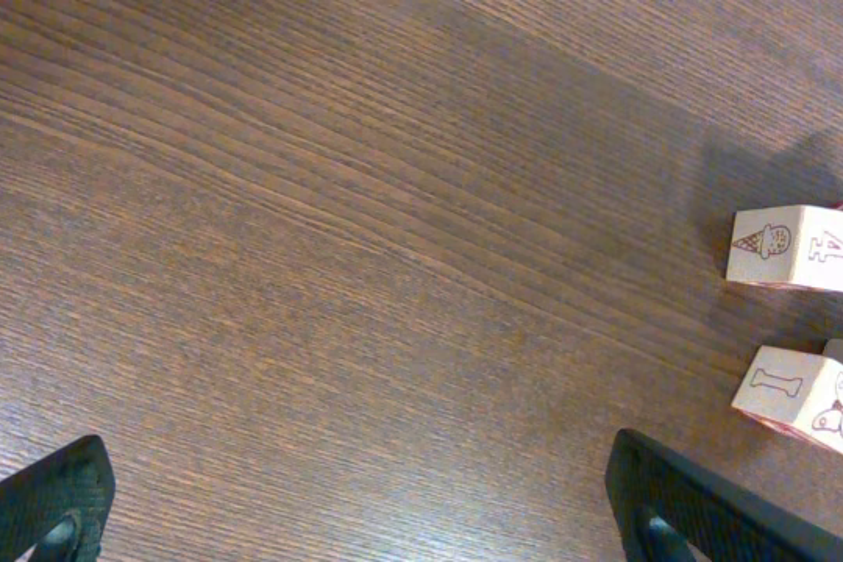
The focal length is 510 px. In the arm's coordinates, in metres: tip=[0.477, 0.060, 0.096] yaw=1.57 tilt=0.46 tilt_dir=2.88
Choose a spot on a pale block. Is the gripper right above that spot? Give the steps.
Pale block: pixel (793, 242)
Spot straight below the gripper: (327, 366)
Gap right in the picture ≈ 0.175 m
Gap up in the picture ≈ 0.050 m
Picture right, in the arm's axes = (cos(yaw), sin(yaw)) = (cos(1.57), sin(1.57)) = (0.001, 1.000)
Picture up, in the arm's axes = (-sin(yaw), cos(yaw)) = (-1.000, 0.001)
Move = gap right × picture right + gap up × picture up = 0.175 × (0.001, 1.000) + 0.050 × (-1.000, 0.001) = (-0.050, 0.175) m
Target = tip + move = (0.477, 0.060) + (-0.050, 0.175) = (0.427, 0.235) m
Distance to move = √((-0.050)² + 0.175²) = 0.182 m
Lined up (within 0.02 m)? 0.182 ≥ 0.02, so no
